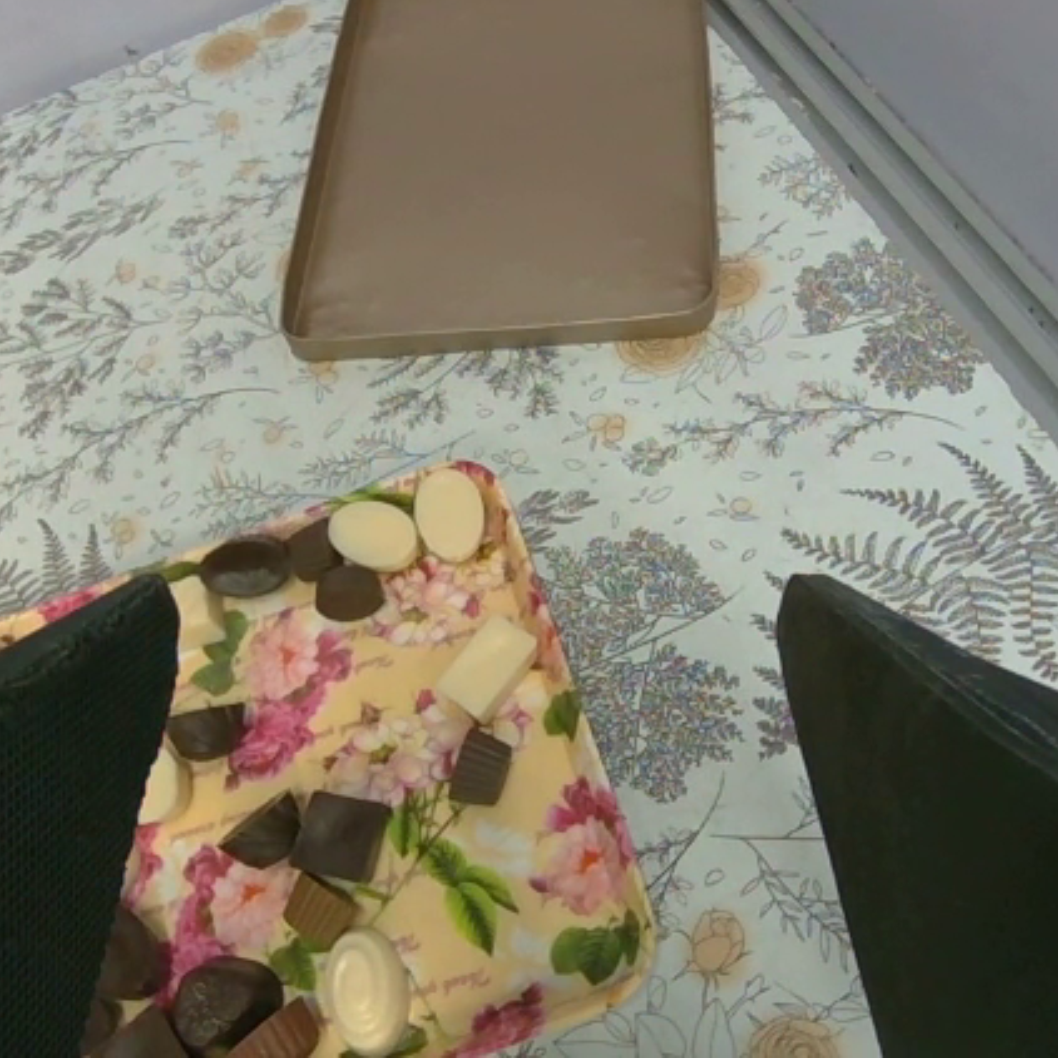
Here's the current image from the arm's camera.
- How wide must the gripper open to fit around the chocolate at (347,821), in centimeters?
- 2.8 cm
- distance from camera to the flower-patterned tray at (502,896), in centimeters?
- 36.4 cm
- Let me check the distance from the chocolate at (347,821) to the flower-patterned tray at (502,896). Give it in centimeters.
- 5.8 cm
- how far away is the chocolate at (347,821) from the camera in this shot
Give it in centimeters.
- 37.0 cm
